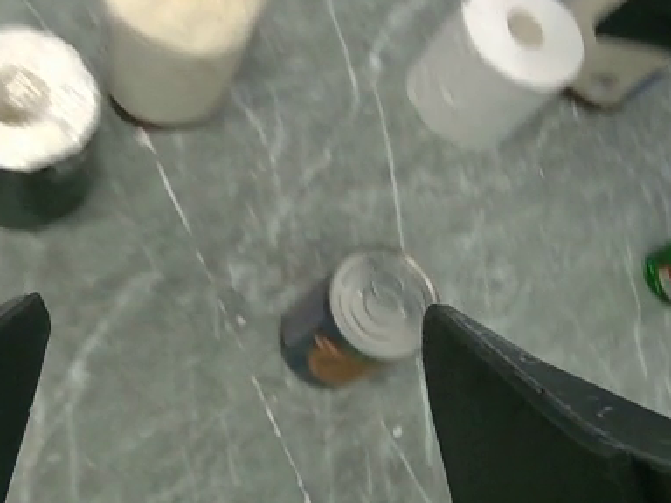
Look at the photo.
Q: Suppose the black-wrapped roll near (x=9, y=93) and the tin can near (x=355, y=323) trade spots. Would the black-wrapped roll near (x=9, y=93) then be the one farther right in the image?
Options: no | yes
A: yes
Q: Were this image turned on its side clockwise, would the tin can near (x=355, y=323) be shown below or above the black-wrapped roll near (x=9, y=93)?
Options: above | below
A: below
Q: Scanning the photo bottom row first and moving up, which gets encountered later, the black-wrapped roll near (x=9, y=93) or the tin can near (x=355, y=323)?
Options: the black-wrapped roll | the tin can
A: the black-wrapped roll
